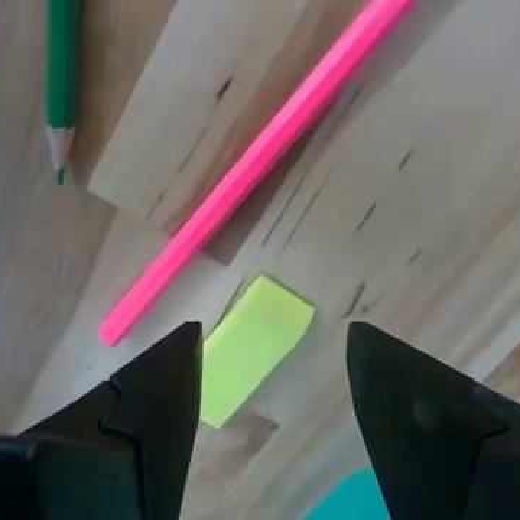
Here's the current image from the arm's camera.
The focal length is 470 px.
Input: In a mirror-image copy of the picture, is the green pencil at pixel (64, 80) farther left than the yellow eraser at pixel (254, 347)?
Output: no
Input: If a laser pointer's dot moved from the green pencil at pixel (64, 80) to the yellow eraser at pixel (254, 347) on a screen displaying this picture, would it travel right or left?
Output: right
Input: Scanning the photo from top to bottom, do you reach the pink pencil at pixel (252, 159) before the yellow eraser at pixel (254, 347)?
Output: yes
